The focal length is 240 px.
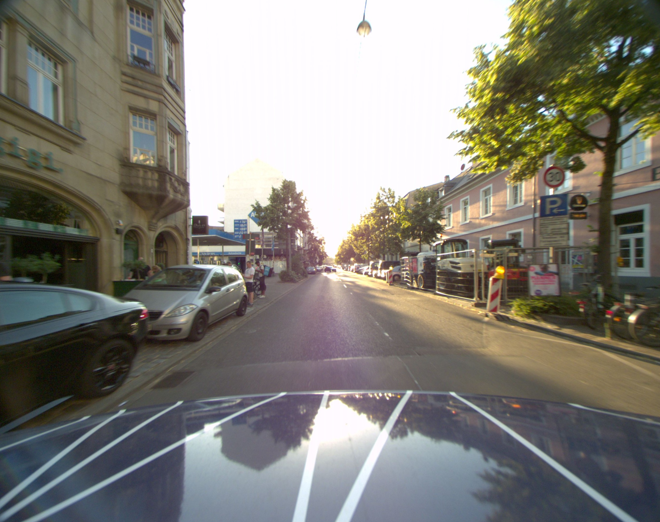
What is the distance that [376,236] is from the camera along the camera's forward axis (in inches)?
1451

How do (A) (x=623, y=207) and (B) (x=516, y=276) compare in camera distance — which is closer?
(B) (x=516, y=276)

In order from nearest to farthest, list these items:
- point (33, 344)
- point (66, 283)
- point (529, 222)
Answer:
point (33, 344) < point (66, 283) < point (529, 222)

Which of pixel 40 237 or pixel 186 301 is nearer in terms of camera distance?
pixel 186 301

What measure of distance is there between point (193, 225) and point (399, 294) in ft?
37.7

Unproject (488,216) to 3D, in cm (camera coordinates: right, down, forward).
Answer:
(1216, -333, 1898)

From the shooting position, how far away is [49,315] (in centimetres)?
248

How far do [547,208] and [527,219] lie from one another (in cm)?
1075

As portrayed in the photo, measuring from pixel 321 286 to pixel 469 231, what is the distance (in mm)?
13848

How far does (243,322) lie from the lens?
7.35 metres

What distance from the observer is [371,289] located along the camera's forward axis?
15677 mm

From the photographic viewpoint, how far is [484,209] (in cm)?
1977

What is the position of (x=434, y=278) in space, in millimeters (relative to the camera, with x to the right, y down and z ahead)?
(5787, 996, 13613)

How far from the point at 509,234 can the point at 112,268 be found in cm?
2144

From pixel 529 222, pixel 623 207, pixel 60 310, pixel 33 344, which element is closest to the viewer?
pixel 33 344

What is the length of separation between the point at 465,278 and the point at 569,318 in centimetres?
480

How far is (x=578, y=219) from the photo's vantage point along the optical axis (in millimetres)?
11674

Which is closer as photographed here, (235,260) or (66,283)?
(66,283)

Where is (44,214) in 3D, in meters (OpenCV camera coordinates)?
(-11.70, -1.88, 9.95)

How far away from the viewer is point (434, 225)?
17.9m

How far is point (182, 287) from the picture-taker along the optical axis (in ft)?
21.4

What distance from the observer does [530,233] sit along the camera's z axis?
15.1 metres

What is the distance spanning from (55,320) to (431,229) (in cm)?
1888
